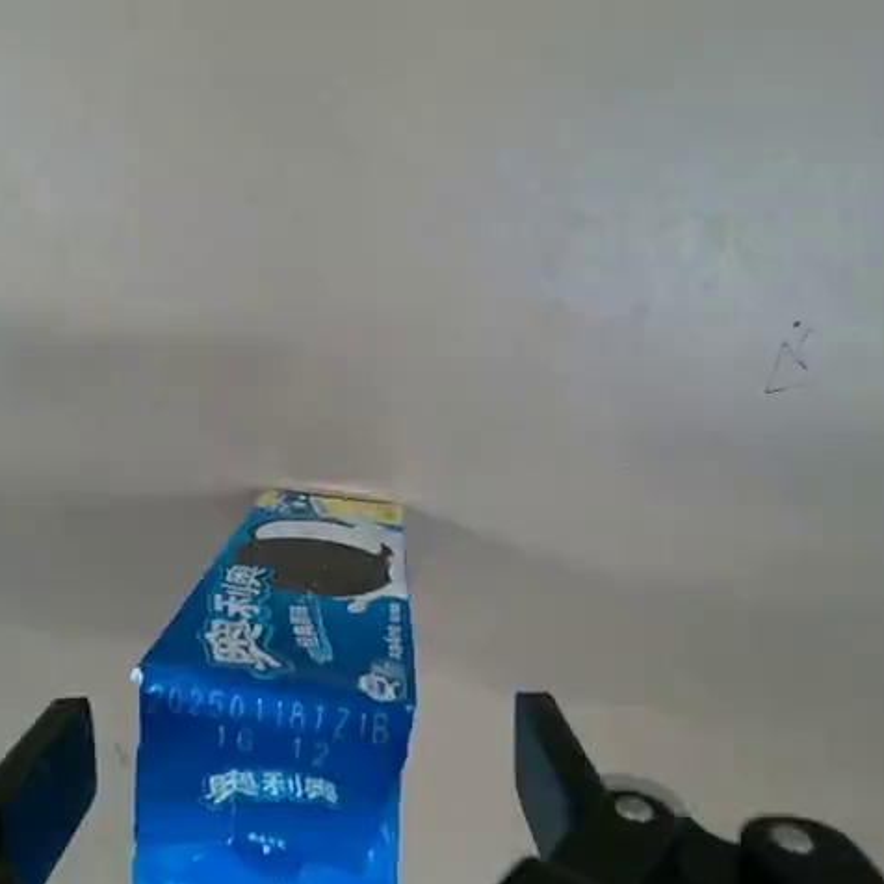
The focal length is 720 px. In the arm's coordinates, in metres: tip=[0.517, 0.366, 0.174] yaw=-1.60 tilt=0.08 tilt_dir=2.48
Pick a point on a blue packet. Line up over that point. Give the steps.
Blue packet: pixel (281, 706)
Spot straight below the gripper: (311, 693)
Gap right in the image ~ -0.006 m
Gap up in the image ~ 0.000 m
Image right, in the arm's axes = (cos(yaw), sin(yaw)) = (cos(-1.60), sin(-1.60)) = (-0.029, -1.000)
Image up, in the arm's axes = (-sin(yaw), cos(yaw)) = (1.000, -0.029)
Move = gap right * image right + gap up * image up = -0.006 * (-0.029, -1.000) + 0.000 * (1.000, -0.029) = (0.000, 0.006) m
Goal = tip + move = (0.517, 0.366) + (0.000, 0.006) = (0.517, 0.372) m
Distance to move = sqrt(0.000**2 + 0.006**2) = 0.006 m
Already lined up (within 0.02 m)? 0.006 < 0.02, so yes
